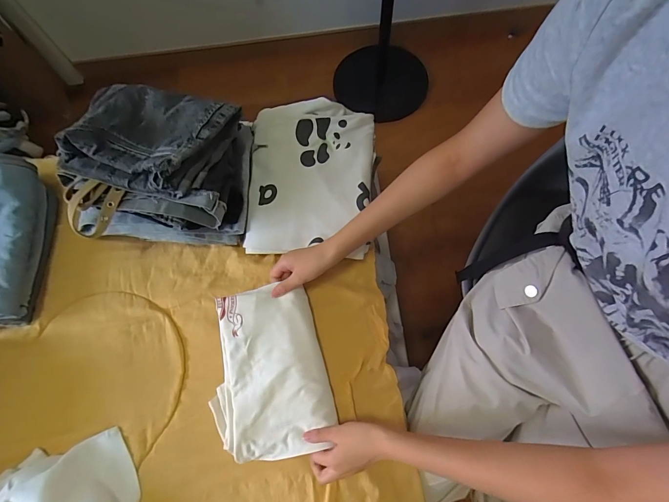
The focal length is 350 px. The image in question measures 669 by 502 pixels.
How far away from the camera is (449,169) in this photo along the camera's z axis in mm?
474

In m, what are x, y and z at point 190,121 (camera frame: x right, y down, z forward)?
(-0.216, -0.194, 0.521)

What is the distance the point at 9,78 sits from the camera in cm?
114.5

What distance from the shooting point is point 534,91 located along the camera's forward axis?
0.321 metres

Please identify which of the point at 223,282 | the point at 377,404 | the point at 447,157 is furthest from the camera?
the point at 223,282

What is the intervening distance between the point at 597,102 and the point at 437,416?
0.441 m

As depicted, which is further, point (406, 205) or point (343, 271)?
point (343, 271)

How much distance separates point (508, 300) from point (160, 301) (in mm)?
549

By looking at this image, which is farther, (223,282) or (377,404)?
(223,282)

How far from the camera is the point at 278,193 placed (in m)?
0.582

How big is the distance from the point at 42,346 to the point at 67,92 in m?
1.185

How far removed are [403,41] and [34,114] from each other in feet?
4.446

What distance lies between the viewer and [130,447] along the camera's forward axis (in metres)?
0.517

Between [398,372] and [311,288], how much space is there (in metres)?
0.198

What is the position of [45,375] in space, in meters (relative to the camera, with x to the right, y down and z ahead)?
(-0.462, 0.199, 0.553)

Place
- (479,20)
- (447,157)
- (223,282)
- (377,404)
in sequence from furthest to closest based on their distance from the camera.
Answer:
1. (479,20)
2. (223,282)
3. (377,404)
4. (447,157)

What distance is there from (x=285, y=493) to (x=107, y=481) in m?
0.250

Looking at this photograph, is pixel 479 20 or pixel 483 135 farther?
pixel 479 20

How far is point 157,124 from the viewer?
0.532 m

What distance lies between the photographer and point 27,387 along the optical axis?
0.550 m

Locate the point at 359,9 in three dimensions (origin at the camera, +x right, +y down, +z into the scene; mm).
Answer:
(83, -818, 1169)

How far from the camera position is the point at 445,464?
1.272ft

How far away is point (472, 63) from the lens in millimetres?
1336
